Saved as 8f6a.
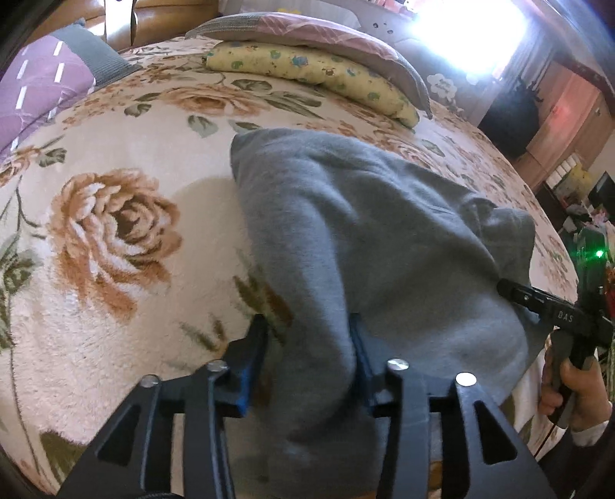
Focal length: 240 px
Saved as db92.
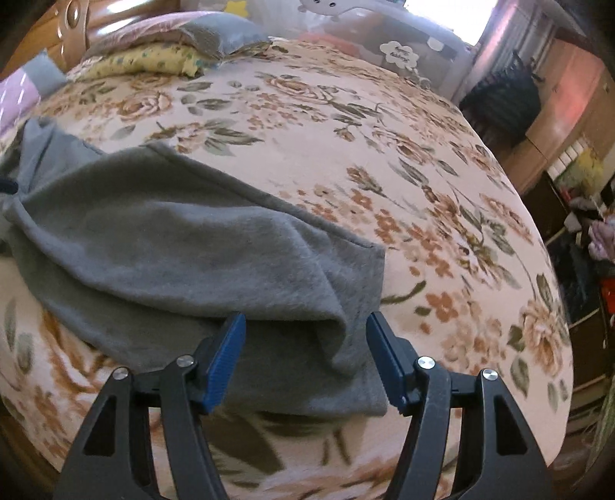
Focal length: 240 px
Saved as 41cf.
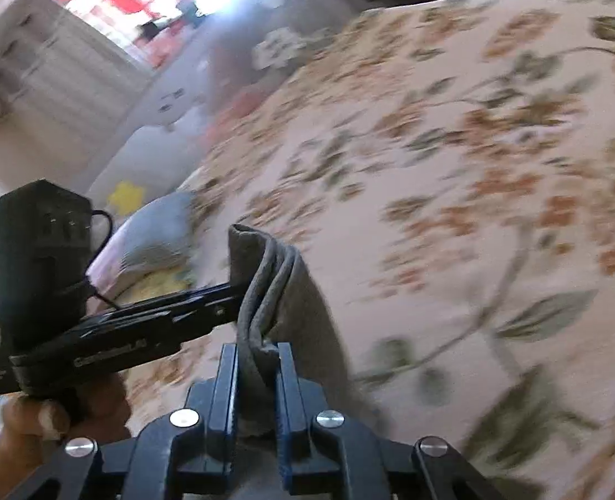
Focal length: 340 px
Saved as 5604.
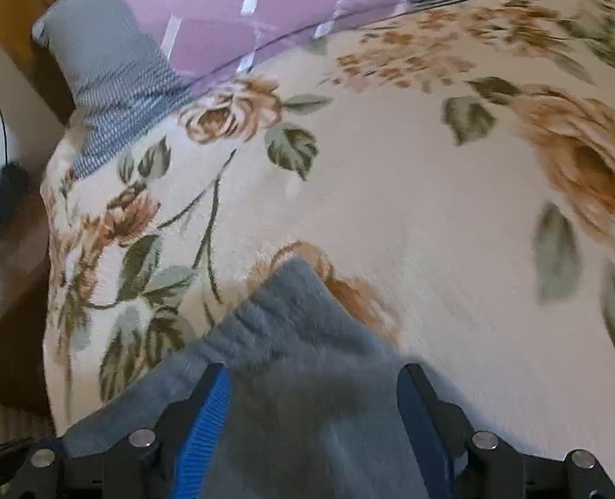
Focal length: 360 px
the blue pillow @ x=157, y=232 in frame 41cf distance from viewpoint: 708 millimetres
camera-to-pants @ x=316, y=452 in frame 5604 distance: 127 millimetres
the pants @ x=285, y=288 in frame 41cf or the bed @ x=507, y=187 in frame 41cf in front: The pants
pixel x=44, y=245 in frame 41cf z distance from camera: 133 millimetres
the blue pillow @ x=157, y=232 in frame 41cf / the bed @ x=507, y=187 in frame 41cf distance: 674 millimetres
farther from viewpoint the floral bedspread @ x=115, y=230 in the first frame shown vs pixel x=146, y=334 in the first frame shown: The floral bedspread @ x=115, y=230 in the first frame shown
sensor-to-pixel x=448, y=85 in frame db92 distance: 997 millimetres
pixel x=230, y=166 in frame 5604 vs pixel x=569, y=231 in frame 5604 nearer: Pixel x=569, y=231 in frame 5604
